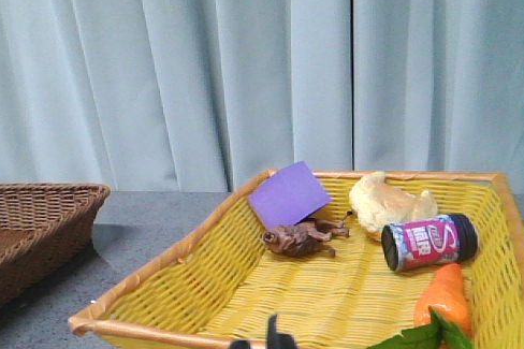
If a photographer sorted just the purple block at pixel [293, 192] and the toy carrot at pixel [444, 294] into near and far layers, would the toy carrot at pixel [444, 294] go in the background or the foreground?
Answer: the foreground
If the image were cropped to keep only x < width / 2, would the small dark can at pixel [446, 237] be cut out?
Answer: yes
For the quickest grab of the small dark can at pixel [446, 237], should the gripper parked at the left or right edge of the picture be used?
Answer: right
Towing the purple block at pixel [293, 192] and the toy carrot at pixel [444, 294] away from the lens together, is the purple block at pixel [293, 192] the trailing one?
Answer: no
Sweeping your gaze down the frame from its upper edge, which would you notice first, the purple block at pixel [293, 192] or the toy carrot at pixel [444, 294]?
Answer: the purple block
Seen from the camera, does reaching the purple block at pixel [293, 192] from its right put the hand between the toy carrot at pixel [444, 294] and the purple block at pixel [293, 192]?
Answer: yes
